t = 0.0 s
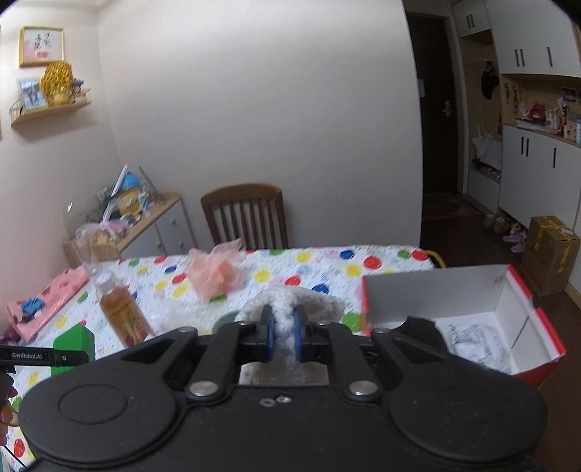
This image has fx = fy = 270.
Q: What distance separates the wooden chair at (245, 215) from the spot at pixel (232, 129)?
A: Approximately 44 centimetres.
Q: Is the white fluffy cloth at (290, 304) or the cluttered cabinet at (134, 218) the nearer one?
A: It's the white fluffy cloth.
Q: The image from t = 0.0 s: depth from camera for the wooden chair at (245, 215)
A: The wooden chair at (245, 215) sits about 139 centimetres away.
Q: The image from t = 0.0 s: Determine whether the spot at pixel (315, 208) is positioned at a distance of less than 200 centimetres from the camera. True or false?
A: True
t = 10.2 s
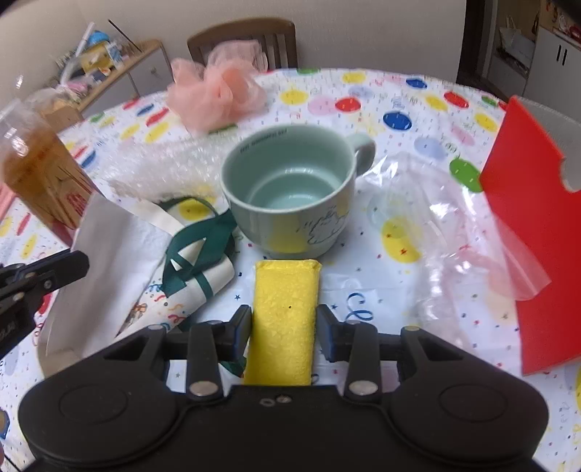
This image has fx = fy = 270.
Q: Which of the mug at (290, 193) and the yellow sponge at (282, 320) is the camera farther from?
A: It would be the mug.
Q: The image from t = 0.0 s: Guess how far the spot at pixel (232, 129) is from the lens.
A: 120 centimetres.
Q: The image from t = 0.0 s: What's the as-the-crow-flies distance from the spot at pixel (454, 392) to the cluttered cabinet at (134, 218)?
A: Just about 130 centimetres.
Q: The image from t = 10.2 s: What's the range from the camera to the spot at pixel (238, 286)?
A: Its depth is about 20 centimetres.
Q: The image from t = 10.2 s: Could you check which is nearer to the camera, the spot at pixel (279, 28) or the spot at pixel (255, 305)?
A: The spot at pixel (255, 305) is the nearer one.
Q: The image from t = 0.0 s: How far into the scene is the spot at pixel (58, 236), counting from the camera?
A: Maybe 86 centimetres.
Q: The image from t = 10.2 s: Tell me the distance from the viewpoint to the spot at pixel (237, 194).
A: Depth: 18 centimetres.
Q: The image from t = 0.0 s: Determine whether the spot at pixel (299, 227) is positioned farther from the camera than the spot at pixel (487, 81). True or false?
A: False
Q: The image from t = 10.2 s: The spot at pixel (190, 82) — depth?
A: Somewhere near 28 centimetres.
